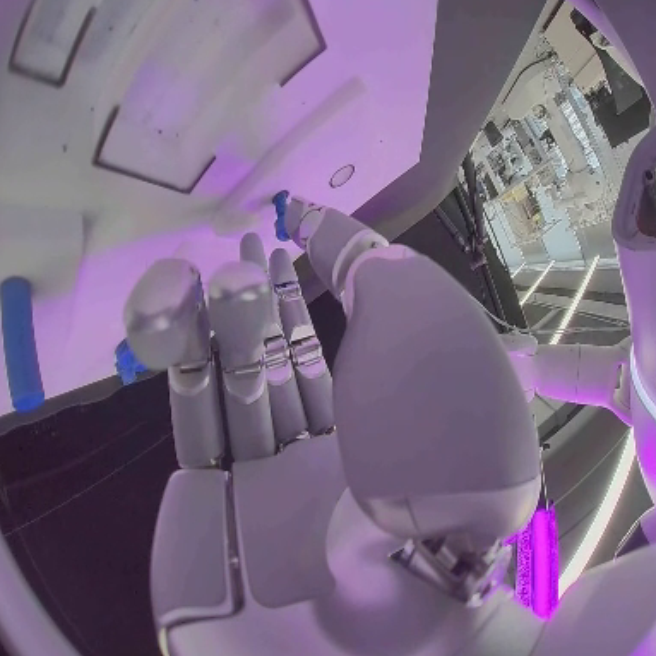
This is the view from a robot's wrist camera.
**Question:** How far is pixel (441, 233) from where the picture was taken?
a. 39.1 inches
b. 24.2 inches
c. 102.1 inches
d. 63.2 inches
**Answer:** b

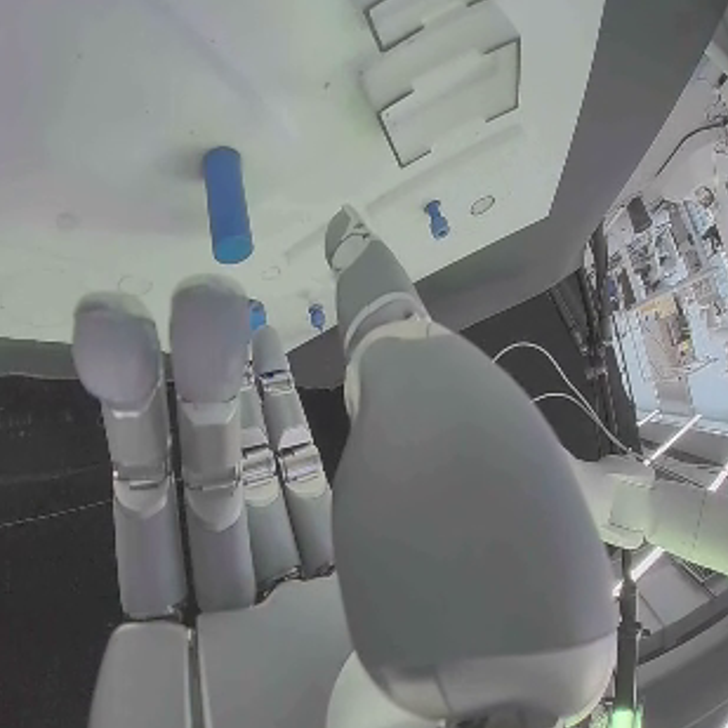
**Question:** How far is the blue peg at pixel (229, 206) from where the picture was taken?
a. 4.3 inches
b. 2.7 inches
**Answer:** a

